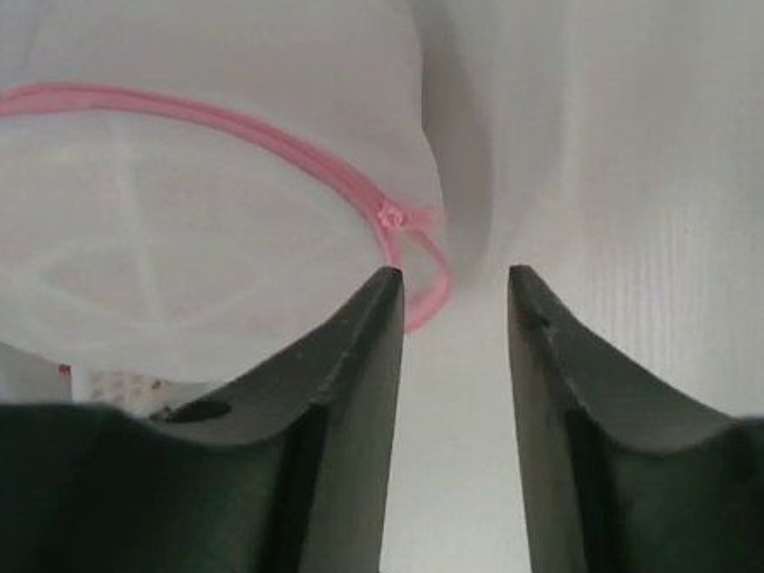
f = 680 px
Operator: How far do I shift left or right to line up with the laundry bag at <179, 200>? [mm] Digits only. Positive means left.
Robot: 82
